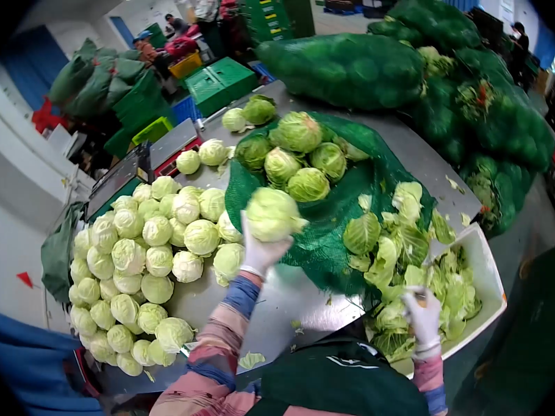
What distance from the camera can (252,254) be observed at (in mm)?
464

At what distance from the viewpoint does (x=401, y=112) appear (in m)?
0.877

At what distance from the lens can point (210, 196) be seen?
73.4 cm

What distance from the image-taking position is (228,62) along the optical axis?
136.1 centimetres

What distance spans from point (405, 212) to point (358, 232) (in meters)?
0.168

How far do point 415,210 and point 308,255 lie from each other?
1.236 feet

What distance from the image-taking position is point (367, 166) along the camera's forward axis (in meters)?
0.718

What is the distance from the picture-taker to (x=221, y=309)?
38.2 cm

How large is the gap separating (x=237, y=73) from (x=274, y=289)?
1.349 metres

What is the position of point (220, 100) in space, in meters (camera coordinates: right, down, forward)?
(-0.368, -0.694, 1.210)

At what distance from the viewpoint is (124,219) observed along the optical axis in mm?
609

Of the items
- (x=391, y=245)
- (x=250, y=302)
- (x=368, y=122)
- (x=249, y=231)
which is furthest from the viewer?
(x=368, y=122)

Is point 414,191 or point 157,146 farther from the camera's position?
point 157,146

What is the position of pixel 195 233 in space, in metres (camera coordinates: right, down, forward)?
(-0.279, 0.085, 0.681)

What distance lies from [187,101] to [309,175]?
3.020 metres

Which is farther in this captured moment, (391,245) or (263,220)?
(391,245)

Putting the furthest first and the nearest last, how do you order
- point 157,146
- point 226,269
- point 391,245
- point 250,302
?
point 157,146 → point 226,269 → point 391,245 → point 250,302

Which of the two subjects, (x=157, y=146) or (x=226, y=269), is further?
(x=157, y=146)

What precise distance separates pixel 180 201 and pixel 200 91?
0.973 meters

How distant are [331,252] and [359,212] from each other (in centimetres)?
17.3

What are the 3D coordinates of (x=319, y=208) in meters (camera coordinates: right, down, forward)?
(0.147, 0.001, 0.739)

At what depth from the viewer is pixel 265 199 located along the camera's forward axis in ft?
1.435

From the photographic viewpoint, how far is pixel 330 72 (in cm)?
76.0
